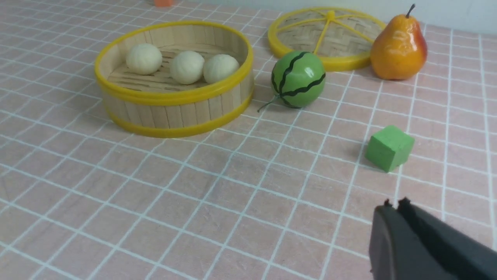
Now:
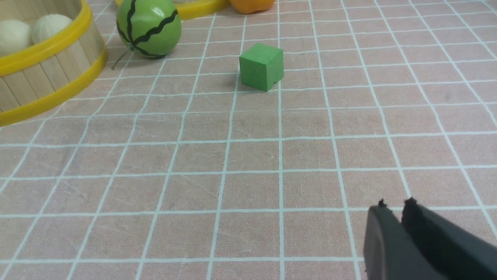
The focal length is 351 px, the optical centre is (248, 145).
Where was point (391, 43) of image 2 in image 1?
out of view
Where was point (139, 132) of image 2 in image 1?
[268, 179]
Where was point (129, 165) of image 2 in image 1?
[256, 208]
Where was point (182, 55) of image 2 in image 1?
[316, 110]
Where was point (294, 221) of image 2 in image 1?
out of view
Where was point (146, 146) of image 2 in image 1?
[271, 195]
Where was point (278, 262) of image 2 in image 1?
out of view
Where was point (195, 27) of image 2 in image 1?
[333, 82]
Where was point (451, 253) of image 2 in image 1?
on the gripper
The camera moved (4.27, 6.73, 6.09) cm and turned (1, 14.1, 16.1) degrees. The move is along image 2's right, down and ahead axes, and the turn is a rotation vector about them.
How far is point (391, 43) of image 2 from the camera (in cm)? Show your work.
Same point in image 1: out of view, so can't triangulate
Depth ≈ 43.0 cm
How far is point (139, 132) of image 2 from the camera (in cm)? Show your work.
Same point in image 1: (268, 179)
Lens distortion: small
Corrected for the turn = (268, 179) rotated by (-1, -14.1, -16.1) degrees = (192, 191)
Disparity in y = 191 − 132 = 59 px
Pixels from centre = 191 − 145 = 46 px
Depth = (focal length × move down − pixels from centre × move ahead) ÷ disparity = (351 × 6.73 − 46 × 6.09) ÷ 59 = (2362.23 − 280.14) ÷ 59 = 2082.09 ÷ 59 = 35.3 cm
